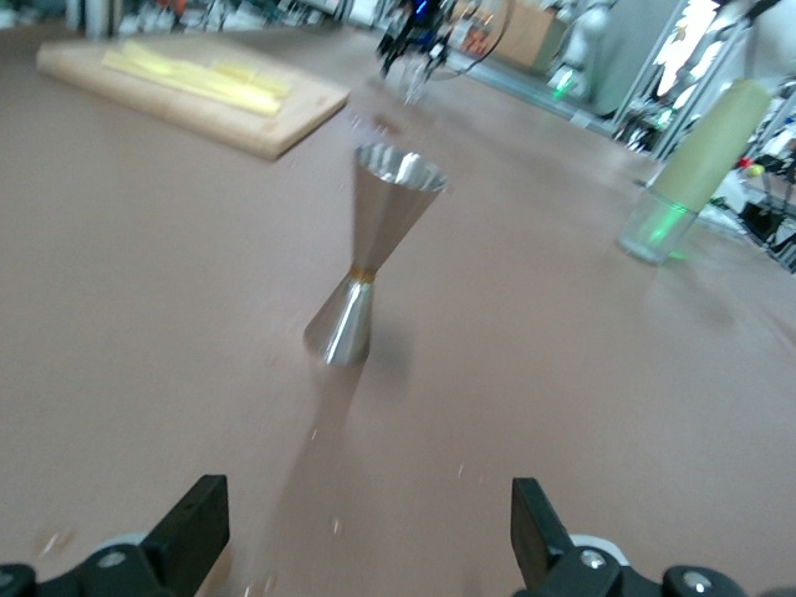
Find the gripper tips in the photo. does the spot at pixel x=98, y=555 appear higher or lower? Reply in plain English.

The spot at pixel x=98, y=555 is lower in the photo.

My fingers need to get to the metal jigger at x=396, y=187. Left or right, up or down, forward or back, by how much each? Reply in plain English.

0.7 cm right, 10.9 cm up and 5.7 cm forward from the fingertips.

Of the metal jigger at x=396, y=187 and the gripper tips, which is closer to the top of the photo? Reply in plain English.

The metal jigger at x=396, y=187 is closer to the top edge than the gripper tips.

